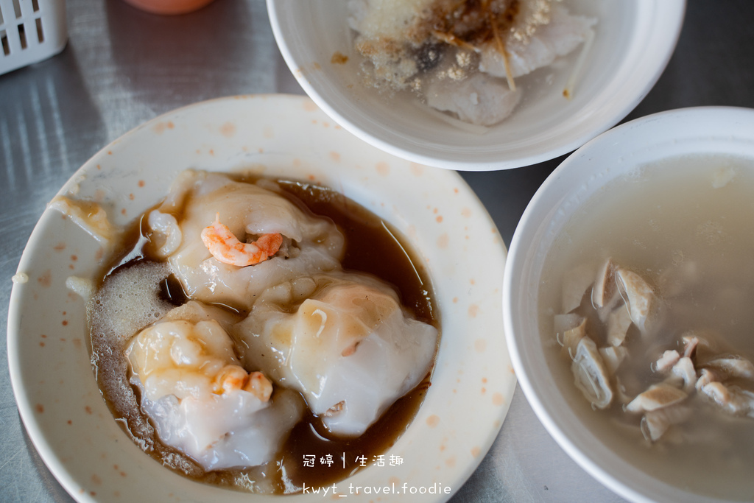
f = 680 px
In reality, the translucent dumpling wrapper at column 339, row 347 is 53 millimeters wide.
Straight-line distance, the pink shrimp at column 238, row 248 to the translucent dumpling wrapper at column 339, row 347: 50 millimeters.
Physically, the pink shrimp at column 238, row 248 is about 27 millimeters in length.
